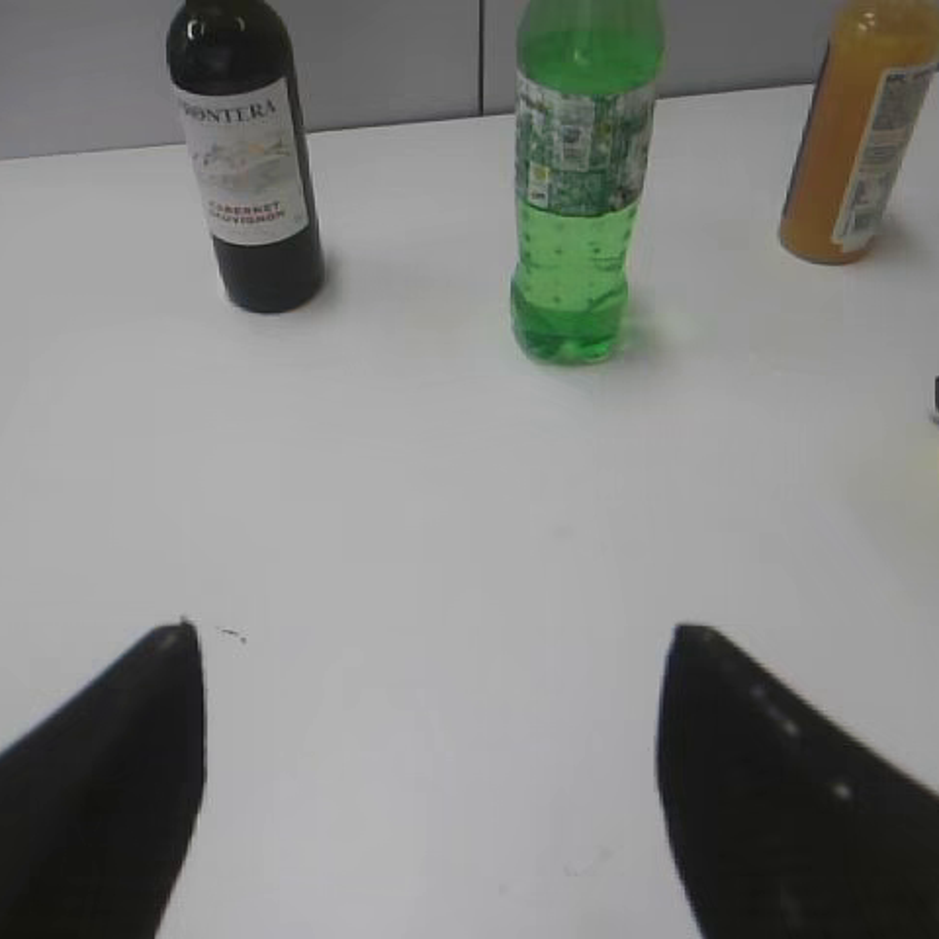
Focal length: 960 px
How far ahead, along the approach direction, is the green sprite bottle from the gripper fingers? Give it in centimetres. -> 31.6 centimetres
Which side of the fingers is the green sprite bottle on, and how far over? Give it in centimetres. -> 6.7 centimetres to the right
need the TCP aimed at the green sprite bottle, camera frame up or down? -> Up
